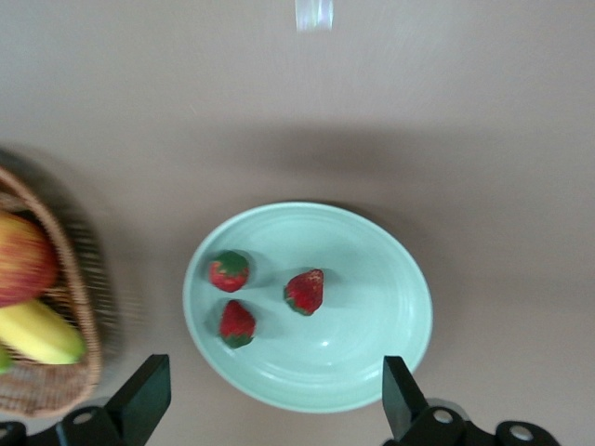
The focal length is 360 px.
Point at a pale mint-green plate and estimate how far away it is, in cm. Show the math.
Position in the image: (381, 307)
Opposite edges: (183, 307), (431, 307)
Apparent size = 431 - 183 = 248 px
Physical size ≈ 19.8 cm
Depth = focal length · physical size / apparent size = 360 · 19.8 / 248 = 28.7 cm
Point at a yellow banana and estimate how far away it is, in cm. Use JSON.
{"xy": [37, 333], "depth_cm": 30.7}
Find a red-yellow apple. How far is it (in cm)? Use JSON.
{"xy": [19, 269], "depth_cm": 26.9}
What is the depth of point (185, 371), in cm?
36.5
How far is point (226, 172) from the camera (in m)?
0.279
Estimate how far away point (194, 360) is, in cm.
35.8
